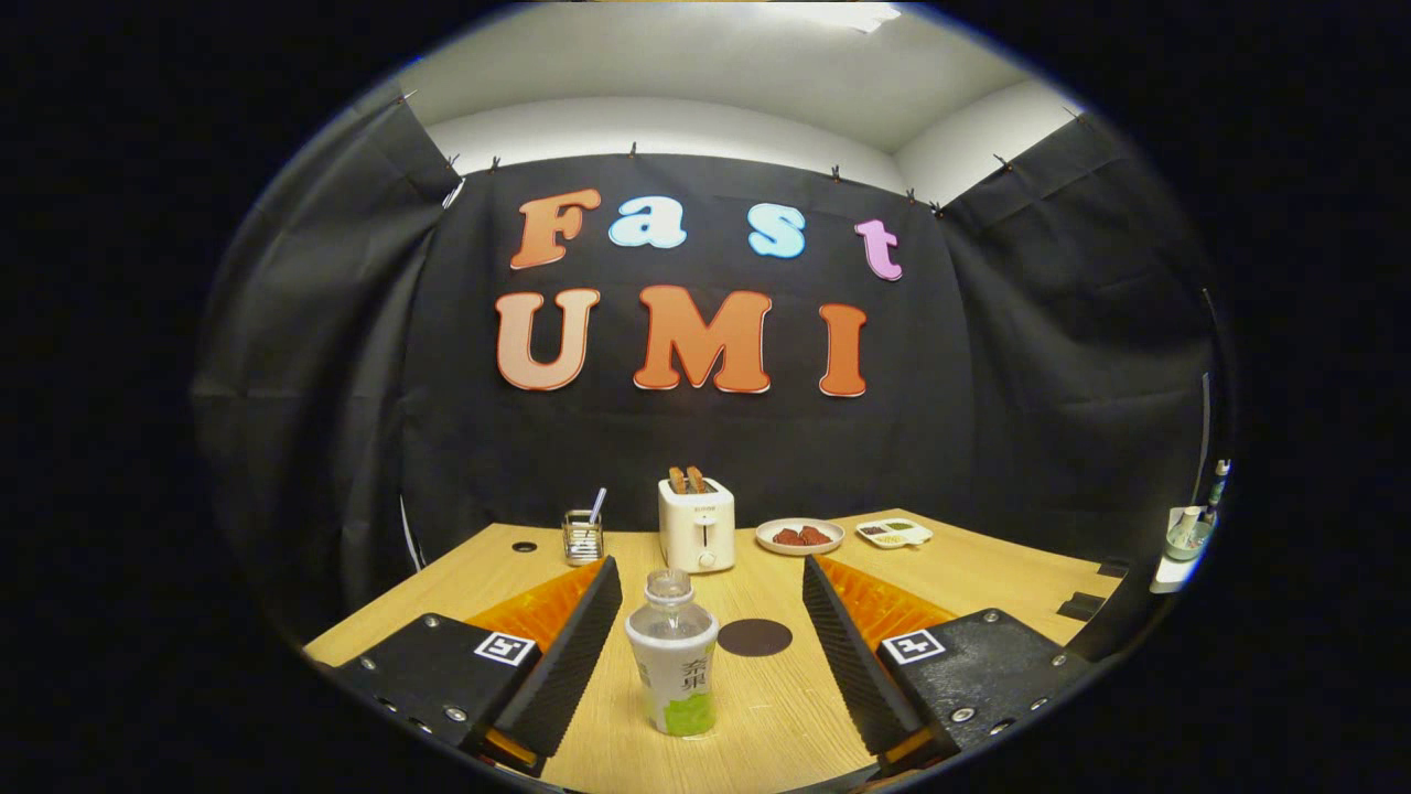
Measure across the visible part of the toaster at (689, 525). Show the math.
True span ≈ 12.4 cm
Edges: (659, 527), (734, 524)
Apparent span = √((734 - 659)² + (527 - 524)²) = 75 px
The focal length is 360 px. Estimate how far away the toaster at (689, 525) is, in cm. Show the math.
Depth = focal length × true span / apparent span = 360 × 12.4 / 75 = 59.5 cm
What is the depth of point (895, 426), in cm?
99.6
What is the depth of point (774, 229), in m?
0.980
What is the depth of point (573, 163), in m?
0.917
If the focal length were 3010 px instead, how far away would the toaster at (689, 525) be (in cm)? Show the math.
Depth = focal length × true span / apparent span = 3010 × 12.4 / 75 = 497.7 cm
